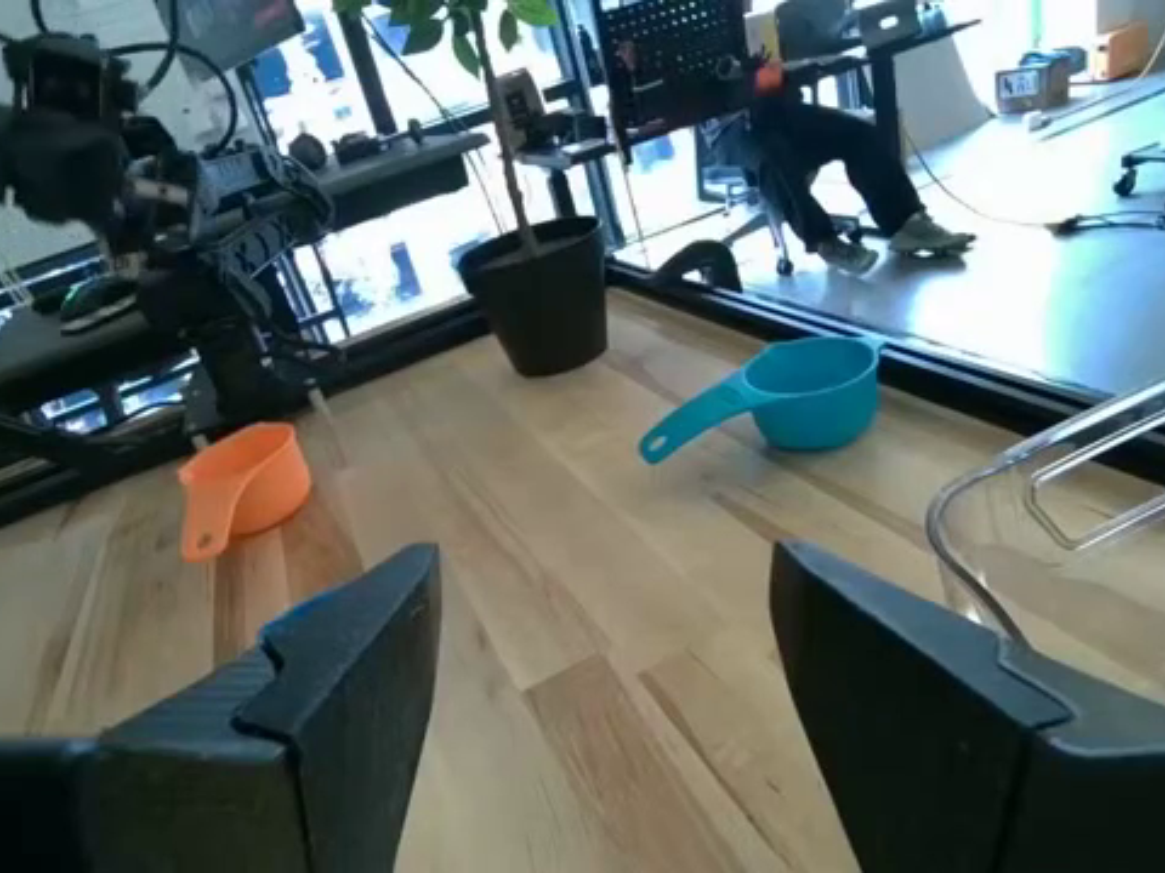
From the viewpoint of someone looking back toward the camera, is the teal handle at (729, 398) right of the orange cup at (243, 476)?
no

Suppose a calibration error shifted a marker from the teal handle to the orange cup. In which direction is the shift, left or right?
left

